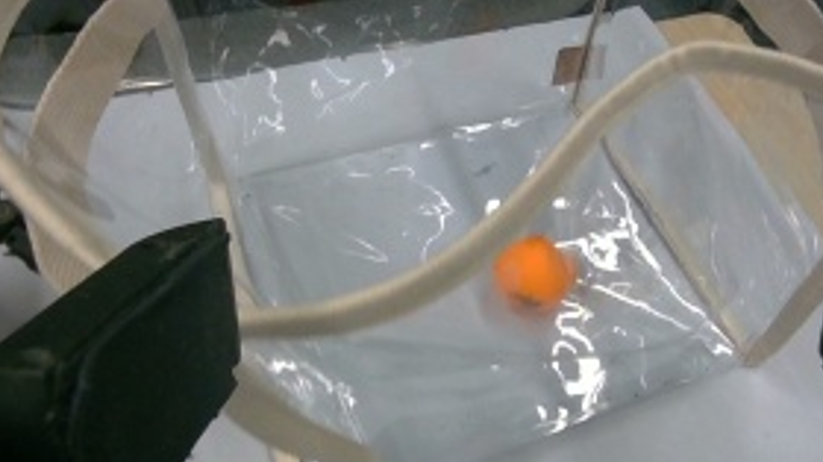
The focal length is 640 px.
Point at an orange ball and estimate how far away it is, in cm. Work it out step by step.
Location: (533, 269)
Edge pixels: (510, 298), (558, 250)
Apparent size = √((558 − 510)² + (298 − 250)²) = 68 px
True size ≈ 3.6 cm
Depth = focal length × true size / apparent size = 640 × 3.6 / 68 = 33.9 cm
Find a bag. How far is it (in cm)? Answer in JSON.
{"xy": [530, 86], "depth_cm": 44.0}
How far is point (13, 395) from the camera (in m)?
0.054
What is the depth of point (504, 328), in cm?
33.9
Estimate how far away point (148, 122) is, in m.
0.397
